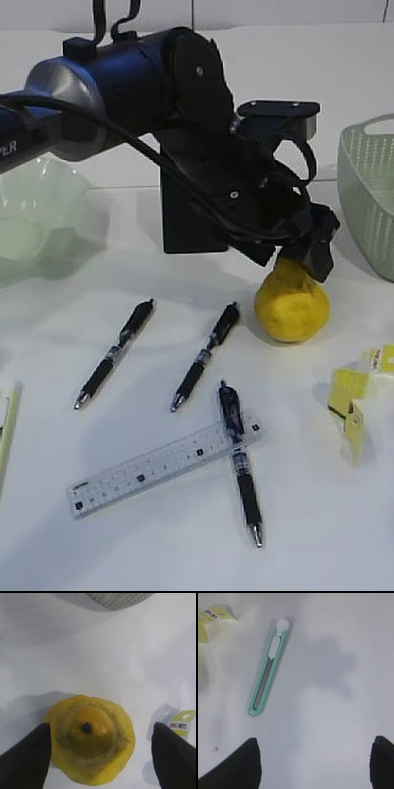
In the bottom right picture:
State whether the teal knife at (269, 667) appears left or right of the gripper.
left
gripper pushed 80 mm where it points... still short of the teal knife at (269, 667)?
Yes.
